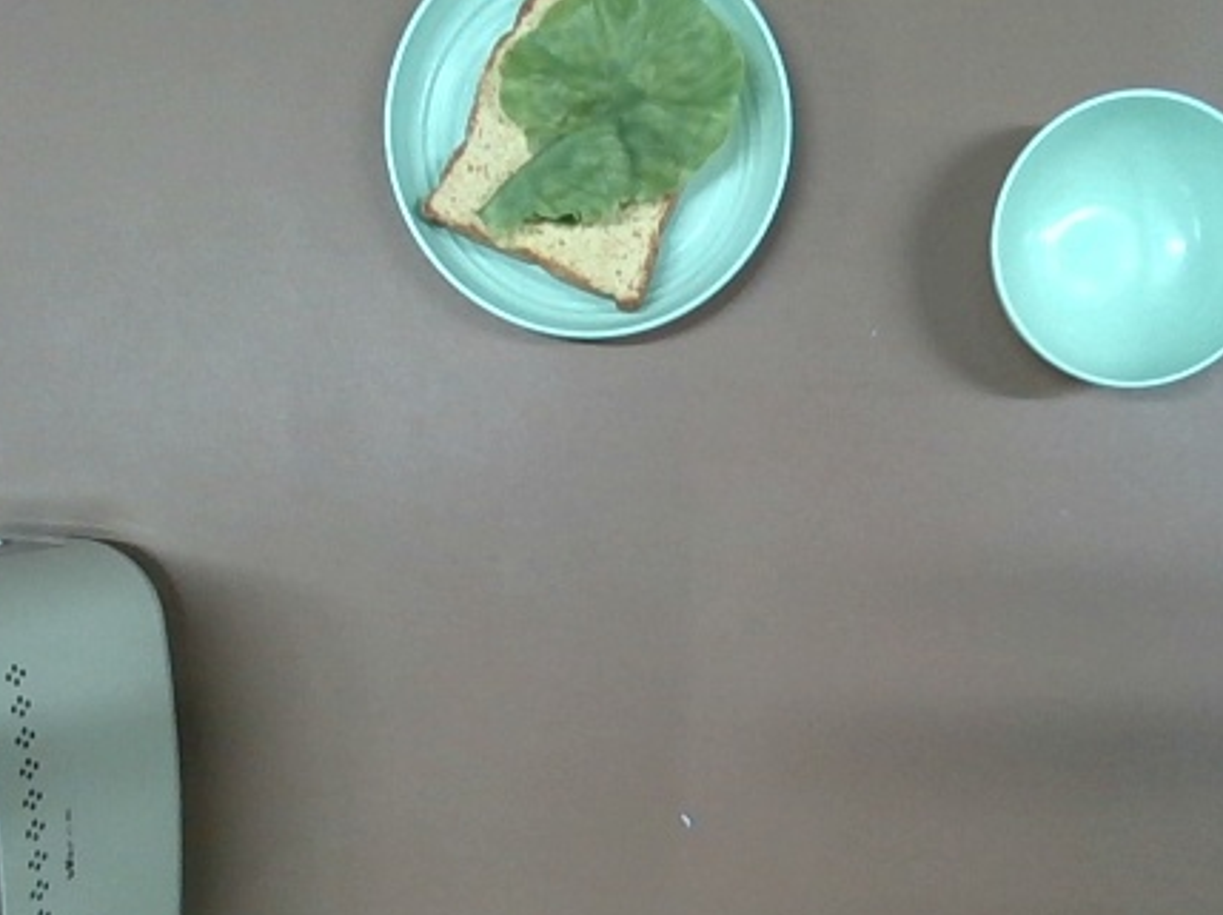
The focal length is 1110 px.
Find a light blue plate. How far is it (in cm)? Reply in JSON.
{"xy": [468, 12], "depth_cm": 53.8}
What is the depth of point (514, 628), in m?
0.587
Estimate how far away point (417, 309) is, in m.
0.567
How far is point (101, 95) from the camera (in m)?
0.554
